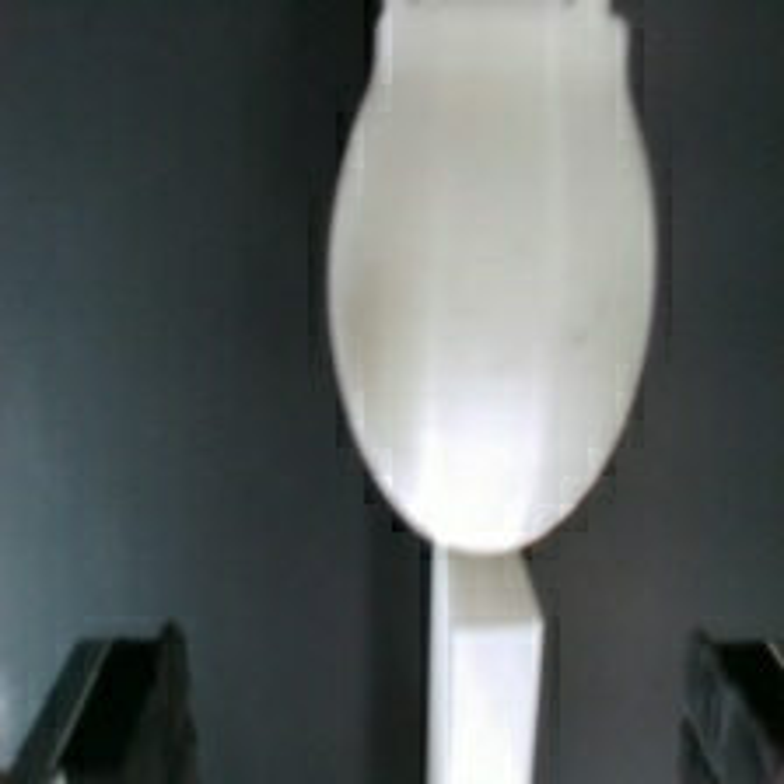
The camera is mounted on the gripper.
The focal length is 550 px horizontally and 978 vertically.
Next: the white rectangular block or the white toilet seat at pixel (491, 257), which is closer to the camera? The white toilet seat.
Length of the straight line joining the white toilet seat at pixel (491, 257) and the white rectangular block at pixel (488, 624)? 5.9 centimetres.
